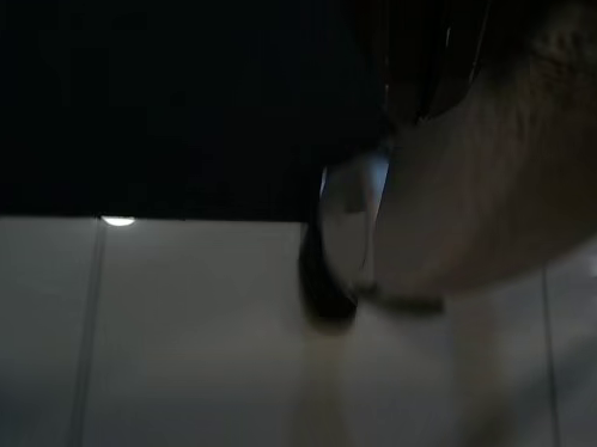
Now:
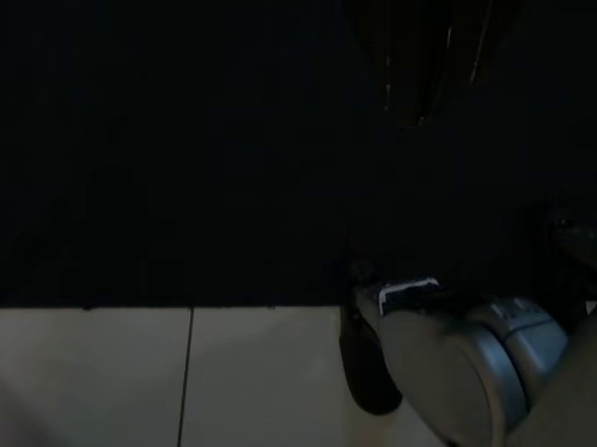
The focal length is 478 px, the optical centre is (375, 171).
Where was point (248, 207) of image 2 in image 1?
[161, 109]
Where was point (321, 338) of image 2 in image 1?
[231, 239]
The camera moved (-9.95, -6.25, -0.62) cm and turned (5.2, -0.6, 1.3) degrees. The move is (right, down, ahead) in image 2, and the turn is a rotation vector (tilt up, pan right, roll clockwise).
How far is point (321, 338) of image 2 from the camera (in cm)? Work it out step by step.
In image 1: (231, 239)
Lens distortion: small
Corrected for the turn = (231, 239) rotated by (-5.2, 0.6, -1.3) degrees = (236, 287)
Parallax in x = 236 − 321 = -85 px
Pixels from centre = 236 − 375 = -139 px
Depth = (focal length × move right − pixels from centre × move ahead) / parallax = (478 × (-9.95) − (-139) × (-0.62)) / (-85) = (-4756.1 − 86.18) / (-85) = -4842.28 / (-85) = 57.0 cm
